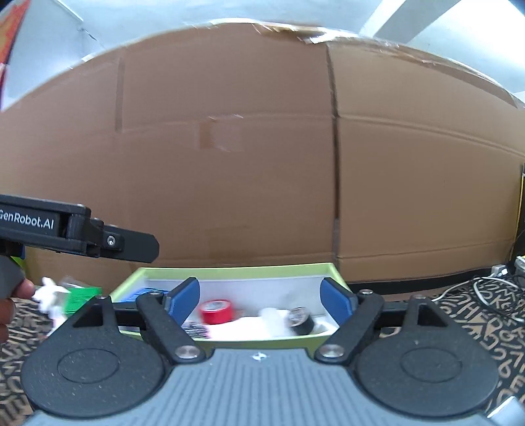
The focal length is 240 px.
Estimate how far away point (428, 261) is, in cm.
37.8
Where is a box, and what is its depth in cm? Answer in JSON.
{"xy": [230, 270], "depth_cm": 33.5}
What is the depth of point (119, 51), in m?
0.29
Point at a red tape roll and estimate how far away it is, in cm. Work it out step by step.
Location: (217, 311)
Edge pixels: (199, 314), (234, 309)
Size in pixels = √((234 − 199)² + (314 − 309)²) = 35 px
Real size ≈ 4.8 cm
Depth = focal length × real size / size in pixels = 240 × 4.8 / 35 = 32.9 cm
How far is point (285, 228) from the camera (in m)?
0.37
